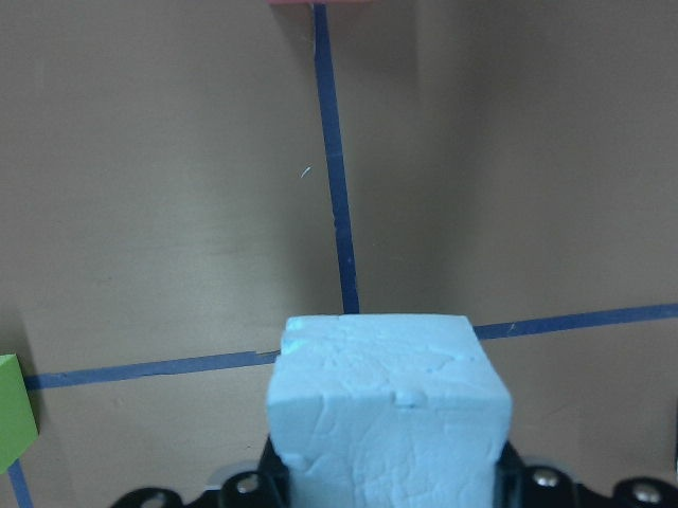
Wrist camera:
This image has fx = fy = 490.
camera range to the spot at pixel <403, 85> (m)	0.28
camera range to the spot at pixel <138, 271> (m)	0.30
camera range to the spot at pixel <10, 323> (m)	0.31
camera range to the spot at pixel <225, 307> (m)	0.31
camera range to the spot at pixel <66, 342> (m)	0.31
